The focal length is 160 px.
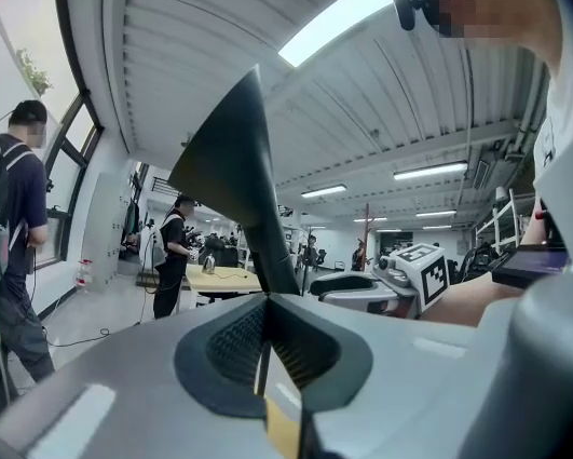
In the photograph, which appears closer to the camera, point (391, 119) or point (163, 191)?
point (391, 119)

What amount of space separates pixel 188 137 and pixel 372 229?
5.70 m

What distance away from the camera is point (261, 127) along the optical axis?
12.2 centimetres

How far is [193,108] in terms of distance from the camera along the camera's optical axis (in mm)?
1692

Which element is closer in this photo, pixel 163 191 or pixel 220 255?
pixel 220 255

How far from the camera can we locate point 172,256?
55.04 inches

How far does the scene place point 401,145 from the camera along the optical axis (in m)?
2.14

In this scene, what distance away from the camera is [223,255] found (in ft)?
8.49

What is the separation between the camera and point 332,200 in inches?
179.30

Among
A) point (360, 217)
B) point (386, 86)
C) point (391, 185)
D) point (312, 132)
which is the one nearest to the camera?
point (386, 86)

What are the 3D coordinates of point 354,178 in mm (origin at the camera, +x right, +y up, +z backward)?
(1493, 1074, -3352)

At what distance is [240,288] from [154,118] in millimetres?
2901

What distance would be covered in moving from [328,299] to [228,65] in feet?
6.78

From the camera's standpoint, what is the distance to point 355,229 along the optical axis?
4.87 metres

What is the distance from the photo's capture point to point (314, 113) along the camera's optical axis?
5.930 feet

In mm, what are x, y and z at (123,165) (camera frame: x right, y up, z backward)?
(-3509, 1323, -2355)

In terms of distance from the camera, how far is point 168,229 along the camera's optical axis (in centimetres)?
138.9

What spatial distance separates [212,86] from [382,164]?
279.7 centimetres

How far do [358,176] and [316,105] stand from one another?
6.566 feet

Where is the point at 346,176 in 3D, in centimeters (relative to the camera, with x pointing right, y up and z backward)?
(121.0, 102.3, -306.4)

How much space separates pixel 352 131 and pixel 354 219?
3210 mm

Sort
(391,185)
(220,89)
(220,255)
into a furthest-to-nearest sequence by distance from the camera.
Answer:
(391,185), (220,255), (220,89)

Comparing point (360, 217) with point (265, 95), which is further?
point (360, 217)
